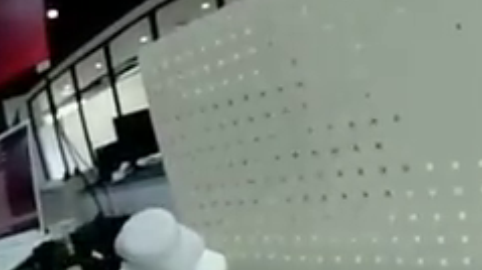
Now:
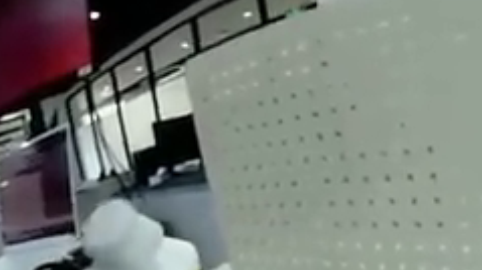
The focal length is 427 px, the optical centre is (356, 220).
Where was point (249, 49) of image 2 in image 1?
[200, 33]
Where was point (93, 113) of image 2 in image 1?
[55, 113]
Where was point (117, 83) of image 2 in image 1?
[78, 81]
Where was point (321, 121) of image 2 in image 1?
[270, 100]
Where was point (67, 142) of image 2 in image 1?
[29, 140]
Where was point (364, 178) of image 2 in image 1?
[312, 152]
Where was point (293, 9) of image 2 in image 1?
out of view
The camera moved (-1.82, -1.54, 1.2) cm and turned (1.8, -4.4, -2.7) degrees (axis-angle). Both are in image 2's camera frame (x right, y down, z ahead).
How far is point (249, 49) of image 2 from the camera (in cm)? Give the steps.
Match in image 1: (200, 33)
Lens distortion: too large to triangulate
Estimated depth: about 48.0 cm
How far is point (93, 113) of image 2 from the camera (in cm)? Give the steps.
Match in image 1: (55, 113)
Lens distortion: too large to triangulate
Estimated depth: about 508.5 cm
